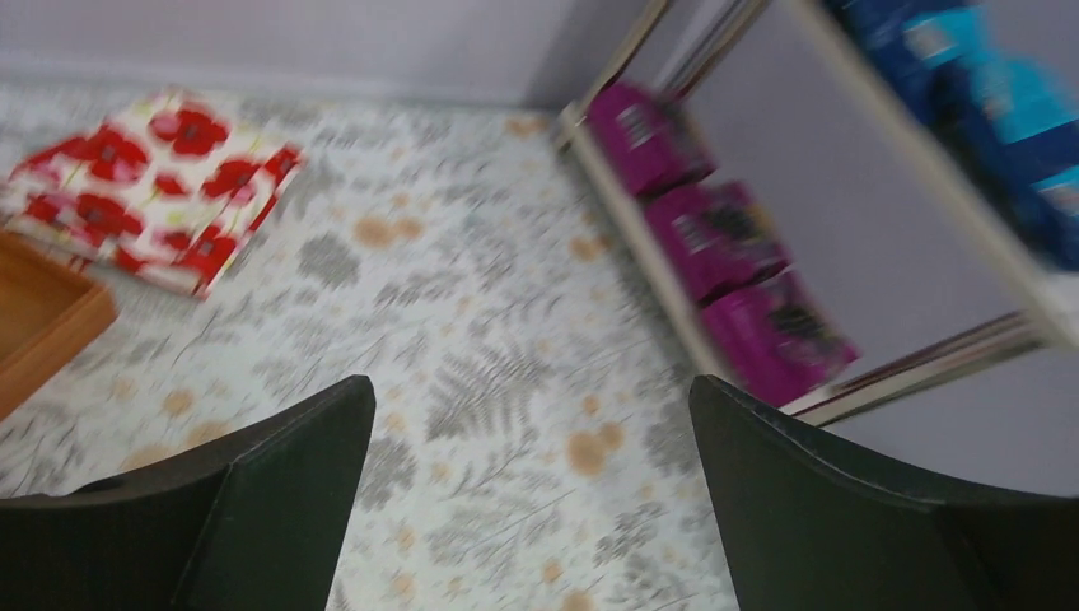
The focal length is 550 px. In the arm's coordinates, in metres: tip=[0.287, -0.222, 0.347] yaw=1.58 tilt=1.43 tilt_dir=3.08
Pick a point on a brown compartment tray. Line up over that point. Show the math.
Brown compartment tray: pixel (46, 334)
Spot straight below the gripper: (335, 544)
Gap right in the picture ≈ -0.210 m
Gap up in the picture ≈ 0.109 m
Picture right, in the arm's axes = (cos(yaw), sin(yaw)) = (cos(1.58), sin(1.58)) = (-0.009, 1.000)
Picture up, in the arm's axes = (-sin(yaw), cos(yaw)) = (-1.000, -0.009)
Move = gap right × picture right + gap up × picture up = -0.210 × (-0.009, 1.000) + 0.109 × (-1.000, -0.009) = (-0.107, -0.211) m
New position = tip + move = (0.287, -0.222) + (-0.107, -0.211) = (0.180, -0.433) m
Length of the move = √((-0.107)² + (-0.211)²) = 0.237 m
Lined up before moving (within 0.02 m)? 0.237 ≥ 0.02, so no
